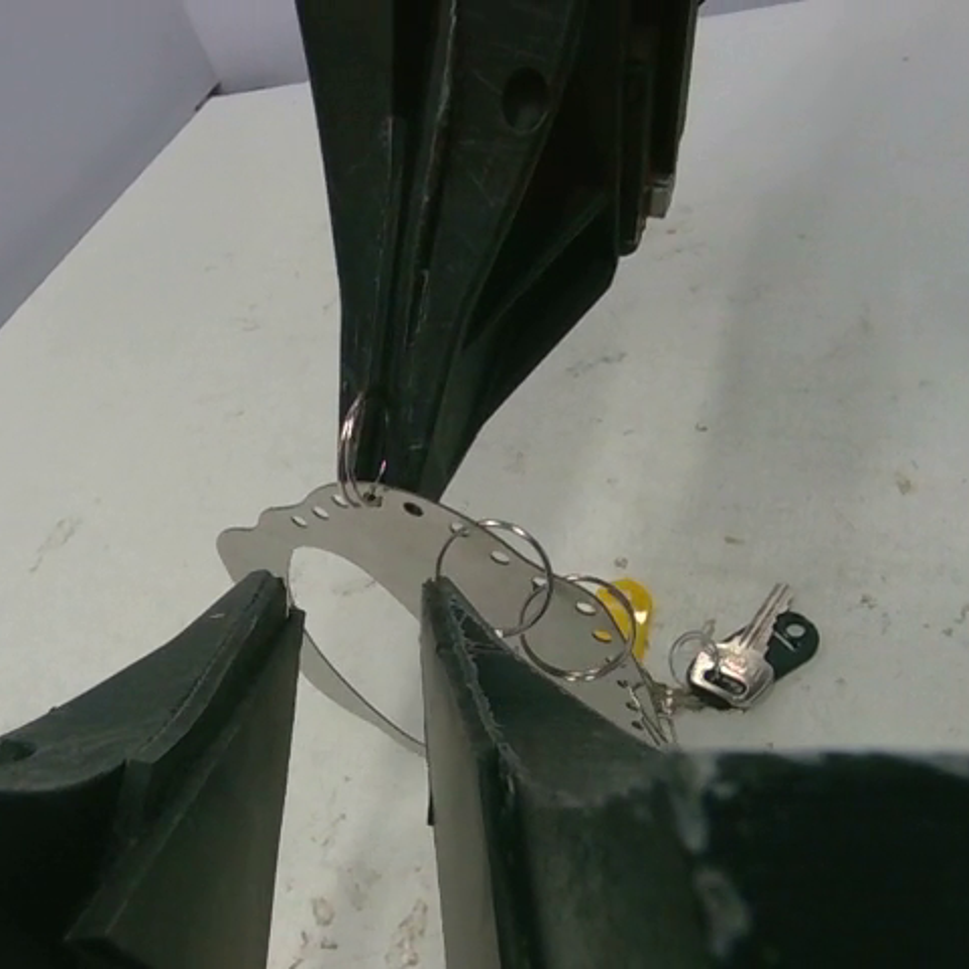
[request] How far forward of the tool tip is the yellow tag @ (638, 600), along the tool axis? In millimeters, please. Answer in JSON.
[reply] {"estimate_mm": 98}
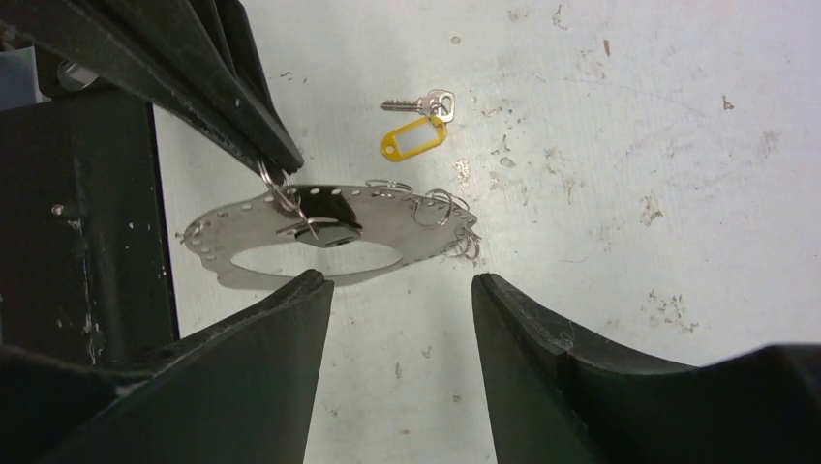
[request] How far forward of the tool tip is the yellow tag @ (420, 135), along the tool axis? In millimeters, please. Answer in JSON.
[reply] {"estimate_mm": 169}
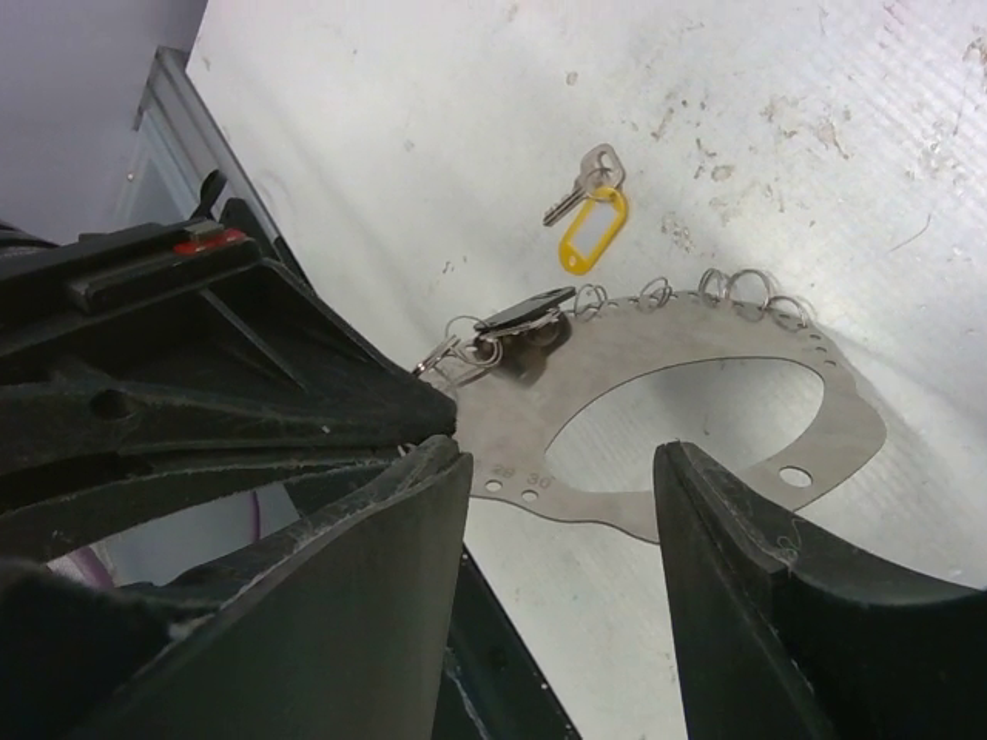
[request] How far forward of the tool tip is the yellow tag @ (574, 261), along the tool axis? In millimeters, please. Answer in JSON.
[reply] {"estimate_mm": 181}
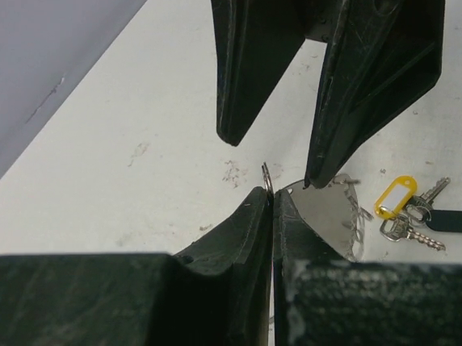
[request] How far forward of the tool tip is the yellow tag @ (401, 190), along the tool axis? In millimeters, please. Answer in JSON.
[reply] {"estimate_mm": 99}
